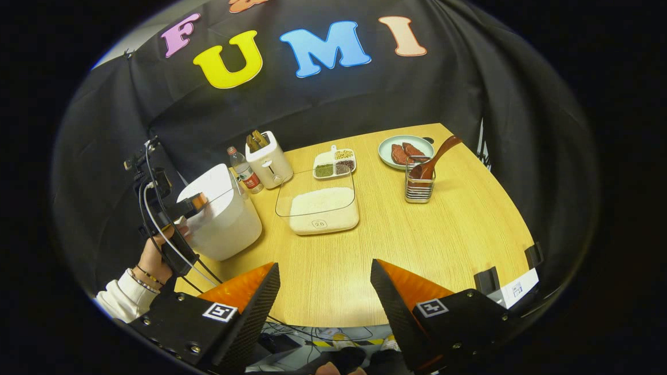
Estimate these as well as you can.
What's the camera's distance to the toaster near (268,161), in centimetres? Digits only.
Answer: 58.8
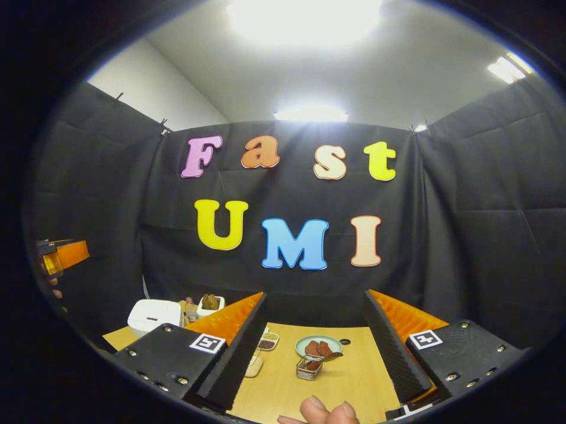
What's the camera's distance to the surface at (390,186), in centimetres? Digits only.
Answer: 92.1
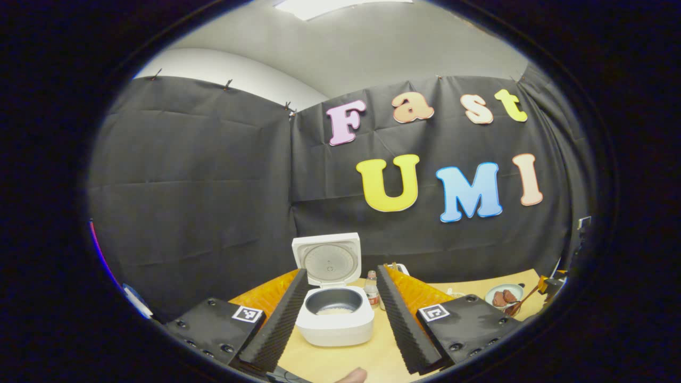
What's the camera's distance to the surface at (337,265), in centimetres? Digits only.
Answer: 62.1
